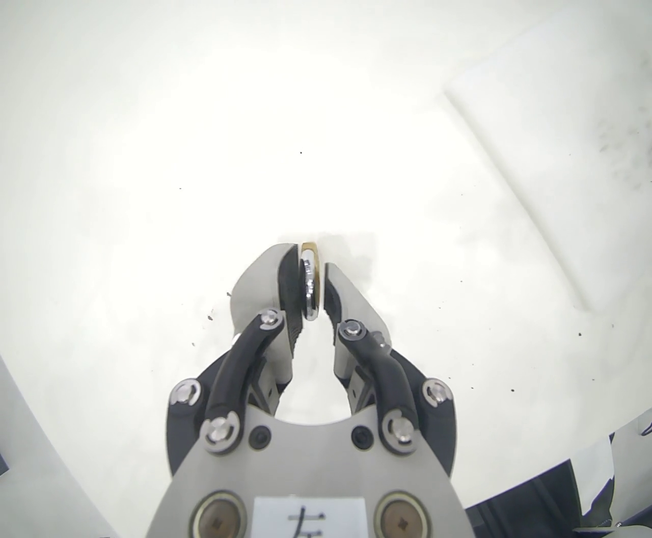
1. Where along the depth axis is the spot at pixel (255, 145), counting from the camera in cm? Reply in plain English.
The depth is 16.4 centimetres.
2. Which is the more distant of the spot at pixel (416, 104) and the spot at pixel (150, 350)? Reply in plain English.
The spot at pixel (150, 350) is the farther one.
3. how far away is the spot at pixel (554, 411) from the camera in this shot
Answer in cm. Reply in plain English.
18.2 centimetres from the camera.
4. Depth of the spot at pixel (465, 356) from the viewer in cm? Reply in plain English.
Estimated at 17.8 centimetres.
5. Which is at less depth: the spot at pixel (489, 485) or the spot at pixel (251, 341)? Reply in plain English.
Should be the spot at pixel (251, 341).
